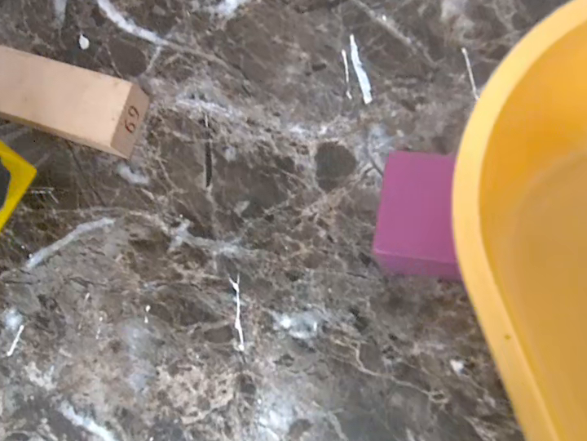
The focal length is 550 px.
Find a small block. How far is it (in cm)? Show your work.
Location: (91, 109)
Edge pixels: (44, 130), (66, 63)
Apparent span = √((66 − 44)² + (130 − 63)²) = 71 px
Physical span ≈ 2.6 cm
Depth = focal length × physical span ÷ apparent span = 550 × 2.6 ÷ 71 = 20.1 cm
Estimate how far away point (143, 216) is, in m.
0.215
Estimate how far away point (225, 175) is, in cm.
21.0
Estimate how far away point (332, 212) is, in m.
0.199
